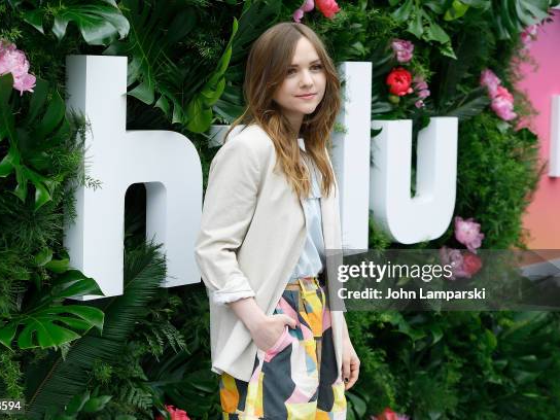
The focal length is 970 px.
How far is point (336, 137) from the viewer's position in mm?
3446

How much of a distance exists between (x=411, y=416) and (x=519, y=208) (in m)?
1.07

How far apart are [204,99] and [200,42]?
0.20 m

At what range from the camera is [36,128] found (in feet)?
8.26

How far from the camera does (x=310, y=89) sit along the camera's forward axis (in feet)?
8.23

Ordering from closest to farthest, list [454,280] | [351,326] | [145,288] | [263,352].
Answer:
1. [263,352]
2. [145,288]
3. [351,326]
4. [454,280]

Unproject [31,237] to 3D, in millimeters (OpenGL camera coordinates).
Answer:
(-656, -72, -2551)

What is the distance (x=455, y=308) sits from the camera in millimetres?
4169

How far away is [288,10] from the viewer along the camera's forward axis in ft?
10.4

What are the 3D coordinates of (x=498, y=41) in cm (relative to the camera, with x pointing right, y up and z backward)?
(98, 76, -437)

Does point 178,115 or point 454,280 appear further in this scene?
point 454,280

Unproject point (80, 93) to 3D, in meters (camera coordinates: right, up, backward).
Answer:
(-0.54, 0.32, -2.63)

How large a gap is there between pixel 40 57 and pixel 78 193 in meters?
0.38

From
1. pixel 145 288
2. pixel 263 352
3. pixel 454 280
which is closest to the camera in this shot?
pixel 263 352

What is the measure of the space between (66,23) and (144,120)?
0.52 m

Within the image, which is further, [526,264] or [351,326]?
[526,264]

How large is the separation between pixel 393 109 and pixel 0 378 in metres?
1.94

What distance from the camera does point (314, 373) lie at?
2.45 meters

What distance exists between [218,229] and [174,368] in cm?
86

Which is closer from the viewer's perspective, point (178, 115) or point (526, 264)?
point (178, 115)

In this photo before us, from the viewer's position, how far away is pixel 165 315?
299 cm

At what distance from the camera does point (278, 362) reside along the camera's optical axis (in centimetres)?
239

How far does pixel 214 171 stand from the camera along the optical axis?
243cm
